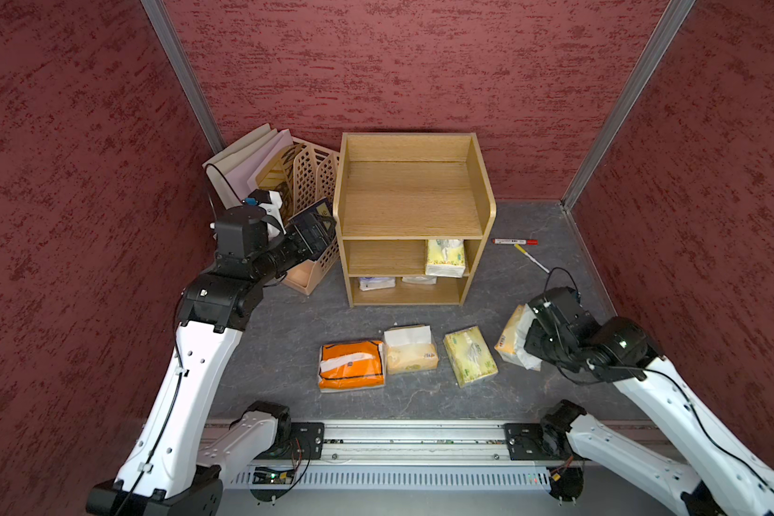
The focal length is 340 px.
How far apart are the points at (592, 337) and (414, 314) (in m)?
0.529
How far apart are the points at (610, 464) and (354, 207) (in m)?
0.667
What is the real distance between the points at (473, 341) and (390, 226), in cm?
37.0
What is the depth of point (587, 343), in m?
0.482
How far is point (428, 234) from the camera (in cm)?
72.5
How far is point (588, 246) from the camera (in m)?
1.165
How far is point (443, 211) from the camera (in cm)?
76.8
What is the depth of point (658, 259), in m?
0.857
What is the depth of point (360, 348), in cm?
81.0
